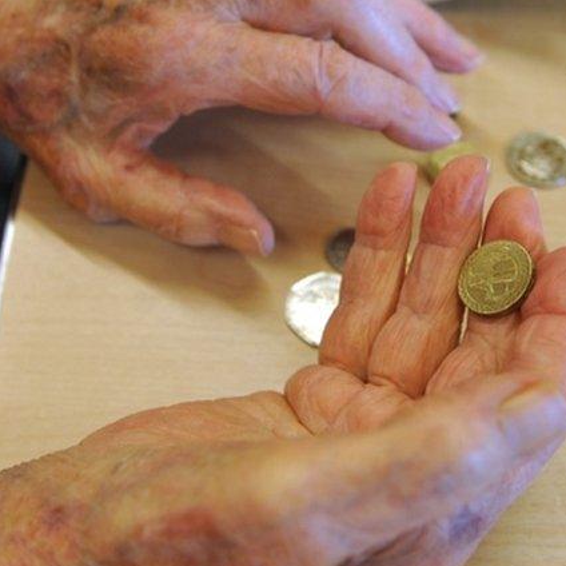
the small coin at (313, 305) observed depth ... 0.364 metres
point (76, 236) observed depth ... 0.384 metres
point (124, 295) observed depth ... 0.369 metres
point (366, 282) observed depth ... 0.343 metres
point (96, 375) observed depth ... 0.351 metres
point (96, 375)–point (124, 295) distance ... 0.030 metres
